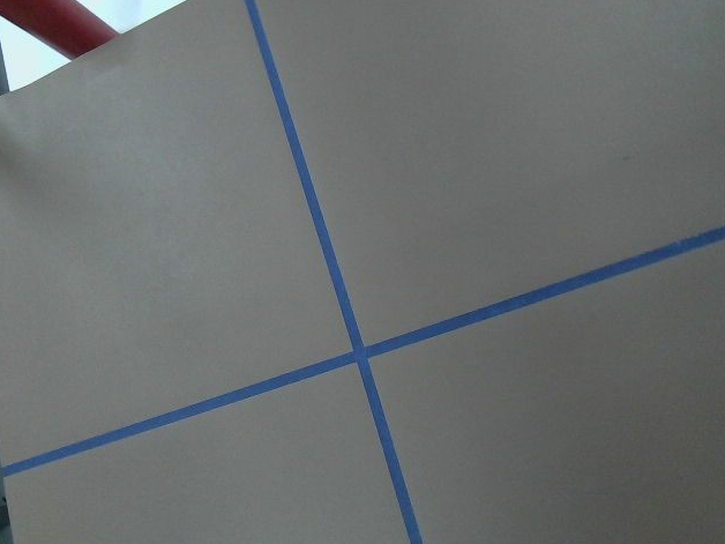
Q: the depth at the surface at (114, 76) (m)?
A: 0.564
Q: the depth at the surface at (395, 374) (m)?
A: 0.454
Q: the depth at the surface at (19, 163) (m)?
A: 0.583
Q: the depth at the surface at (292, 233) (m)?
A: 0.493
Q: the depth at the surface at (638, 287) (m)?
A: 0.415
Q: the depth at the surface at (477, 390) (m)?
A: 0.436
